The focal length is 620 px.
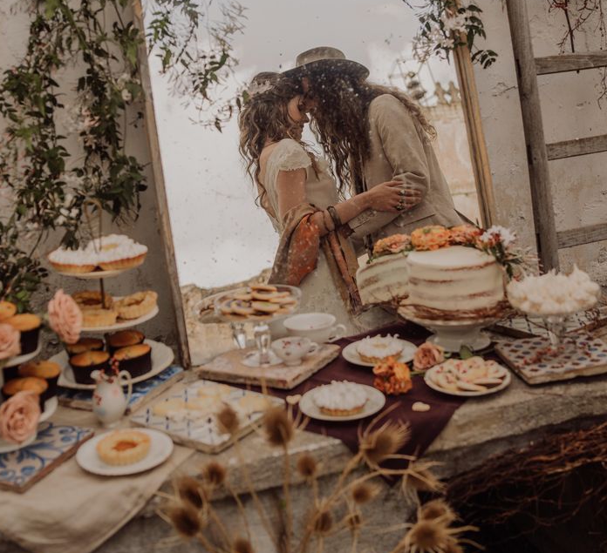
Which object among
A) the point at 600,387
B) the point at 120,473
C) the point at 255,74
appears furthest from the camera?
the point at 255,74

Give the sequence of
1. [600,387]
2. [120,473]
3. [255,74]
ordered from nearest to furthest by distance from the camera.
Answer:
[120,473]
[600,387]
[255,74]

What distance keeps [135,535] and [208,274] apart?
99 cm

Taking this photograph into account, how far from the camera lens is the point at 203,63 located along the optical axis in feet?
7.60

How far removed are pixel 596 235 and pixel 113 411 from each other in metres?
2.25

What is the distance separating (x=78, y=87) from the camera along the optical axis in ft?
7.35

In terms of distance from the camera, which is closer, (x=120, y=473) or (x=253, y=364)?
(x=120, y=473)

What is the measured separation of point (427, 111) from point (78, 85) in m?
1.38

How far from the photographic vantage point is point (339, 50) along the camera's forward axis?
2442 mm

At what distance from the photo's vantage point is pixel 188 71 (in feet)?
7.59

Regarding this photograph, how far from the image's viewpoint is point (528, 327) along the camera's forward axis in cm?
232

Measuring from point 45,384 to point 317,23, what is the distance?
1.65 meters

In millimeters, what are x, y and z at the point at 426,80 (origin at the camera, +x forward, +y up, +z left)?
(2589, 821, -512)

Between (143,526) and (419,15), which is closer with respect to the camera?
(143,526)

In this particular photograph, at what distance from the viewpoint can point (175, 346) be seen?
8.31 ft

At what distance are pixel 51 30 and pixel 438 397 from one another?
185 centimetres

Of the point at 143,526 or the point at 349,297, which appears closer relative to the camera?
the point at 143,526

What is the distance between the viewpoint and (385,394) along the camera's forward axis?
196cm

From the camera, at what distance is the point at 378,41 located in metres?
2.50

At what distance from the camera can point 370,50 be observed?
2489 mm

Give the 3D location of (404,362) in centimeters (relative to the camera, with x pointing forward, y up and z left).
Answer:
(215, -30, -35)

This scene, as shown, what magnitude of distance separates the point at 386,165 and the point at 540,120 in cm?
80

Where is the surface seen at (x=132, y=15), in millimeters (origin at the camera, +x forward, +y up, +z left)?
(2290, 971, 636)
